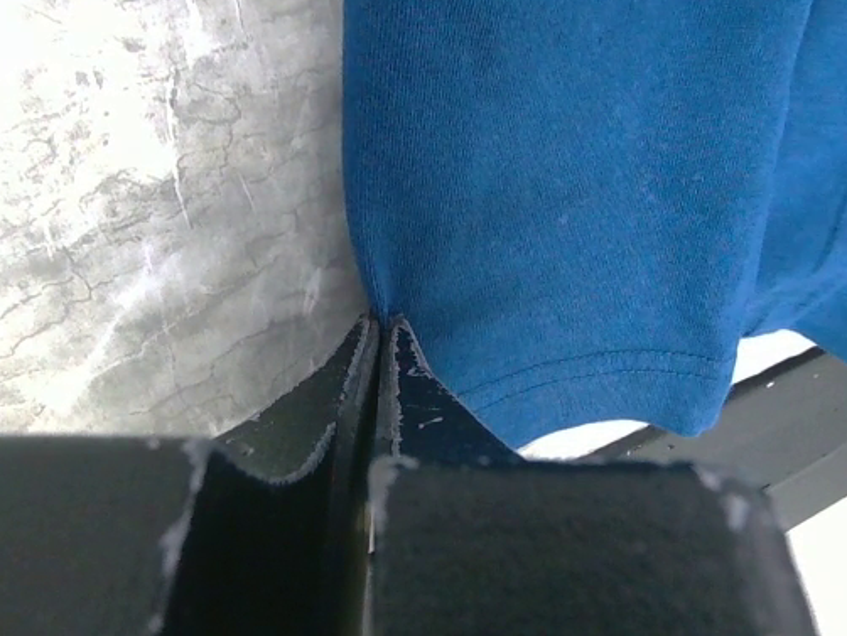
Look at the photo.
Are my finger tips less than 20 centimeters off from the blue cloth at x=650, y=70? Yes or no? yes
